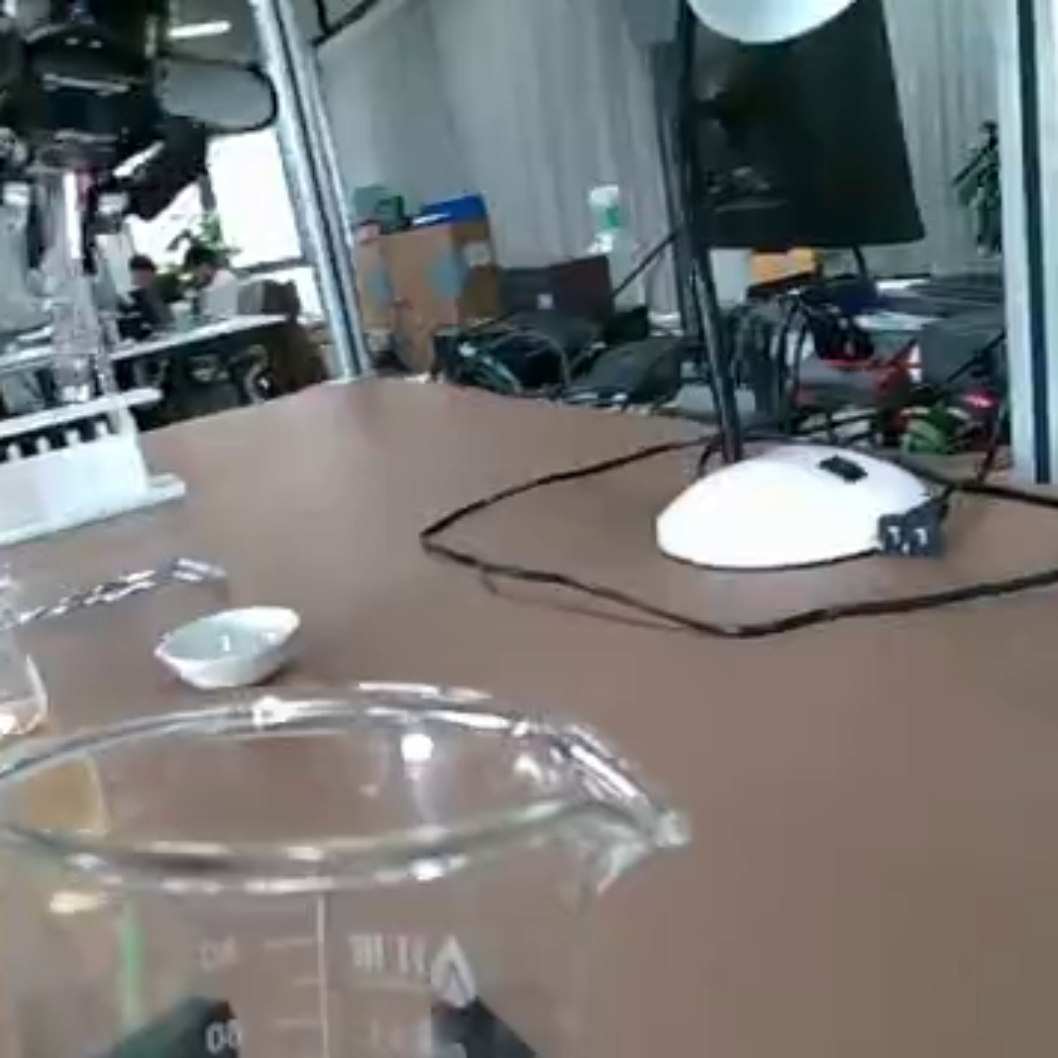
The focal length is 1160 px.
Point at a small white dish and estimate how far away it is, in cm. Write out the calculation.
Position in the image: (239, 649)
Edge pixels: (164, 663), (292, 637)
Size in the image = sqrt((292 - 164)^2 + (663 - 637)^2) = 131 px
True size ≈ 6.2 cm
Distance from the camera = focal length * true size / size in the image = 1160 * 6.2 / 131 = 54.9 cm
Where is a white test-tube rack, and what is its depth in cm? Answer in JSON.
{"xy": [87, 479], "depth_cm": 103.1}
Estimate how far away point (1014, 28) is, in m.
0.494
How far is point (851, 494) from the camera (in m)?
0.553
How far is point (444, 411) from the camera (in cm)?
119.0
